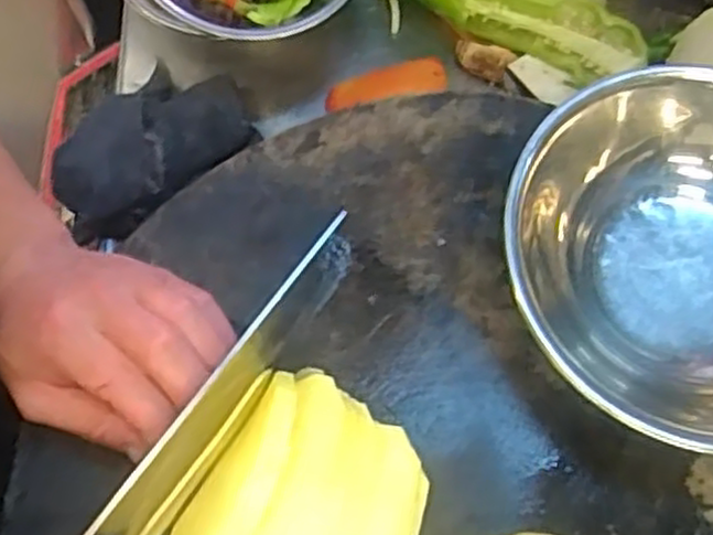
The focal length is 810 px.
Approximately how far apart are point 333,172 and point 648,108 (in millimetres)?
177

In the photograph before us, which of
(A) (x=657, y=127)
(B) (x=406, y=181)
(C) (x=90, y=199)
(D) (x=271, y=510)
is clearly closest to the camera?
(D) (x=271, y=510)

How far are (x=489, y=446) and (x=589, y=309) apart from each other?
0.282ft

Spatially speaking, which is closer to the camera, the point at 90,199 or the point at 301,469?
the point at 301,469

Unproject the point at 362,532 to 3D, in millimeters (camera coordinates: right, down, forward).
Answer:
(3, 119, 379)

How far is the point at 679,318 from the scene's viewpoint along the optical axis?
16.20 inches

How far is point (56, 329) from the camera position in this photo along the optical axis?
36.0 centimetres

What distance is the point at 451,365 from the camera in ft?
1.387

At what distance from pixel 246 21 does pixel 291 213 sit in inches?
5.59

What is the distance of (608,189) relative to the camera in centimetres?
42.5

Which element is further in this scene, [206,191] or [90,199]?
[90,199]

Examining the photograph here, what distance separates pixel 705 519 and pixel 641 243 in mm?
139

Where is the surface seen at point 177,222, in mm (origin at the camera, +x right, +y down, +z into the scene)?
(-99, -26, 462)

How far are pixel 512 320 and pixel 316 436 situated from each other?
4.71 inches

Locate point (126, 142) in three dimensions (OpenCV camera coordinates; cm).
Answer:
(-14.1, -7.7, 50.5)

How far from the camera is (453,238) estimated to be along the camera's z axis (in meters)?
0.445

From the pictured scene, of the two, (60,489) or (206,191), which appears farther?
(206,191)

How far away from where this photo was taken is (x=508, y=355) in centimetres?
42.2

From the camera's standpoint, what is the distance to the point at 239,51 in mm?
614

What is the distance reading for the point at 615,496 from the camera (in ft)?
1.305

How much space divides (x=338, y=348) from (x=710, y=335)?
0.190m

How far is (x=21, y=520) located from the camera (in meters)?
0.411

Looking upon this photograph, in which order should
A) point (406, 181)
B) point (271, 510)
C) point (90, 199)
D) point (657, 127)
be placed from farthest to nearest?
point (90, 199) → point (406, 181) → point (657, 127) → point (271, 510)
